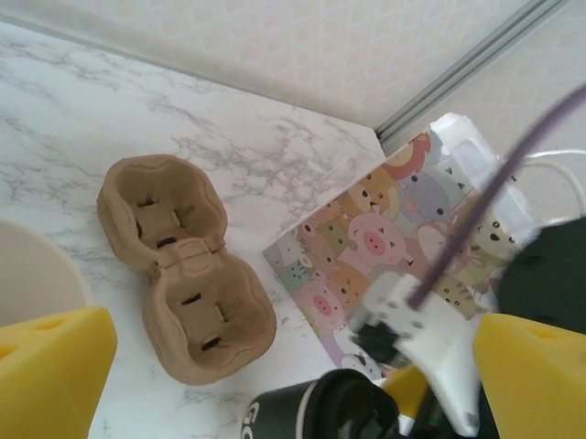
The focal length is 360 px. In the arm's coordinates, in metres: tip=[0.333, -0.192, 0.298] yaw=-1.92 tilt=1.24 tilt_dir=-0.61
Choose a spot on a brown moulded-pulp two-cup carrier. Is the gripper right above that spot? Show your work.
Brown moulded-pulp two-cup carrier: at (188, 265)
Spot straight below the gripper: (80, 425)
Error right in the image ≈ 0.032 m
Error up in the image ≈ 0.121 m
Image right, in the arm's axes = (cos(yaw), sin(yaw)) = (cos(-1.92), sin(-1.92)) = (-0.342, -0.940)
Image up, in the arm's axes = (-sin(yaw), cos(yaw)) = (0.940, -0.342)
Move = error right · image right + error up · image up = 0.032 · (-0.342, -0.940) + 0.121 · (0.940, -0.342) = (0.103, -0.071) m
New position = tip + move = (0.333, -0.192) + (0.103, -0.071) = (0.436, -0.263) m
Length of the move = √(0.103² + (-0.071)²) = 0.125 m
Lined up (within 0.02 m)? 0.125 ≥ 0.02, so no
